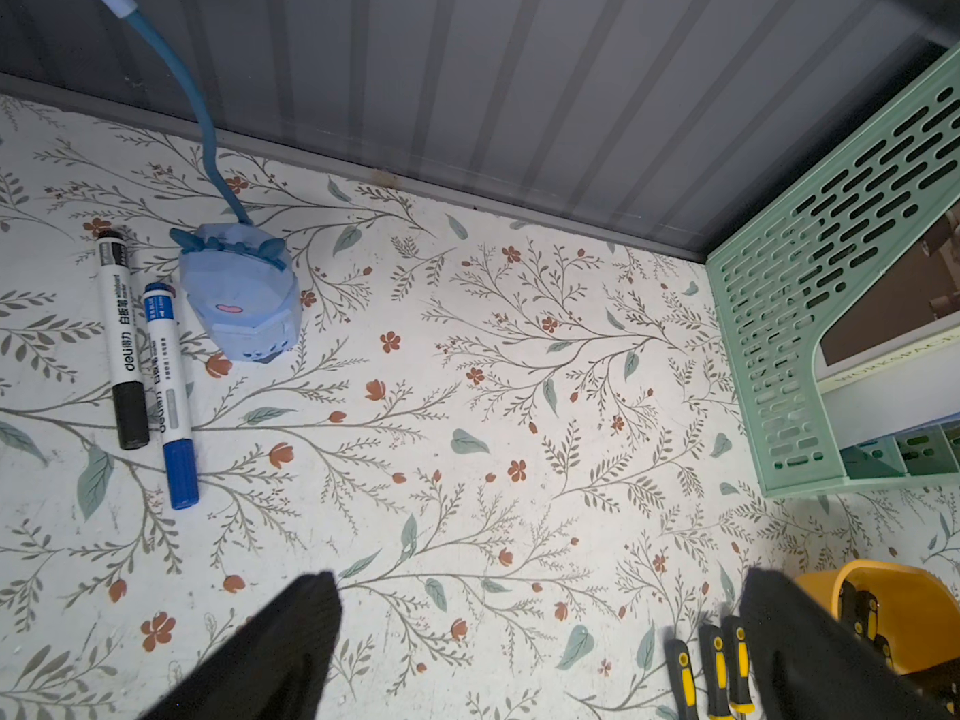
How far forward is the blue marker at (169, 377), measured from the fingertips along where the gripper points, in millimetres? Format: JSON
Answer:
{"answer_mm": 185}
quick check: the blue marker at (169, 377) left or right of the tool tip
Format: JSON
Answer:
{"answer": "left"}
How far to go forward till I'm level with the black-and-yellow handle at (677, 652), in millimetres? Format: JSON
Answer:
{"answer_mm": 145}
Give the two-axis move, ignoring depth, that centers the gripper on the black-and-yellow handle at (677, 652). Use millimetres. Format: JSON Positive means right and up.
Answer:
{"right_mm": 109, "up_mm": -268}
